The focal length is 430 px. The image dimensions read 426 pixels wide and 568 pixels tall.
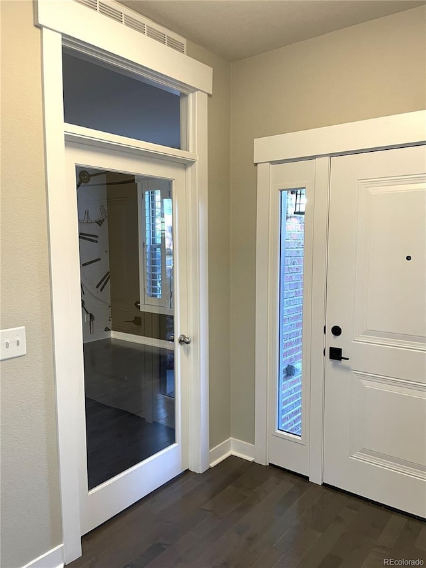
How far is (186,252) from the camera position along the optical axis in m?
2.77

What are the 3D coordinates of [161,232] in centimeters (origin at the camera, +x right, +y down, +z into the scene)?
(-32, -32, 266)

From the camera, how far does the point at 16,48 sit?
5.76 ft

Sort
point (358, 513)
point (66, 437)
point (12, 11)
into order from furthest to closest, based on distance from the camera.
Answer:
point (358, 513) > point (66, 437) > point (12, 11)

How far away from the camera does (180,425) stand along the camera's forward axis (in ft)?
9.30

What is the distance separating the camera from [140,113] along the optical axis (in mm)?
2480

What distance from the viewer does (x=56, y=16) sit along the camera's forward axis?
6.07ft

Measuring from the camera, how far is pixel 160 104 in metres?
2.61

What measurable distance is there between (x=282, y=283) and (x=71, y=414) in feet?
5.03

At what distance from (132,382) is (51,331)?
0.79 metres

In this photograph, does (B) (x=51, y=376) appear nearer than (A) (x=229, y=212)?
Yes

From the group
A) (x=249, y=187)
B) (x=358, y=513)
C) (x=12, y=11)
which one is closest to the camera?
(x=12, y=11)

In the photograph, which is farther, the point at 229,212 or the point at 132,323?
the point at 229,212

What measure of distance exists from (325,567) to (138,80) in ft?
8.95

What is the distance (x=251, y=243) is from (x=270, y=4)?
1381 millimetres

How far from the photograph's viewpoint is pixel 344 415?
262 centimetres

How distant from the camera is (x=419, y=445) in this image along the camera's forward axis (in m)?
2.38

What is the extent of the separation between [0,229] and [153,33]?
141 cm

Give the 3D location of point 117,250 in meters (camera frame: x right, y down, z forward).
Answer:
(-0.55, -0.19, 2.46)

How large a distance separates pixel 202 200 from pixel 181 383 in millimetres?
1206

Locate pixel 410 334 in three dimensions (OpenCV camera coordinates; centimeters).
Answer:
(109, 28, 238)

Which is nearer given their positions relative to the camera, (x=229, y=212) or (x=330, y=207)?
(x=330, y=207)

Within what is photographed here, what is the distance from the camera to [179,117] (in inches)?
107
